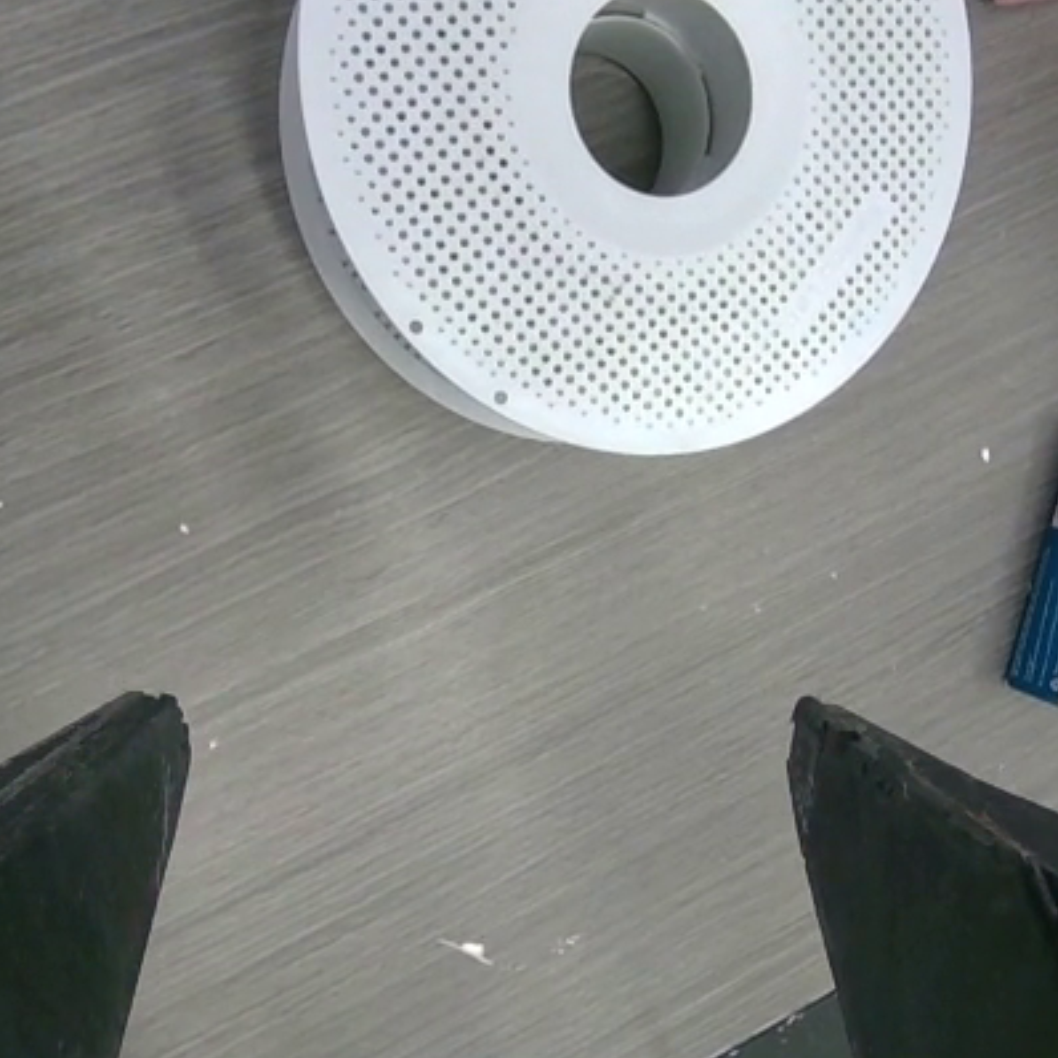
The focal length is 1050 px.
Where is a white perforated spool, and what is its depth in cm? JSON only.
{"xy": [562, 304], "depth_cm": 28.6}
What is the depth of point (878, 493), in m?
0.402
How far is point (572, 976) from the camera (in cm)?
40.5
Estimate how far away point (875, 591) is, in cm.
41.0
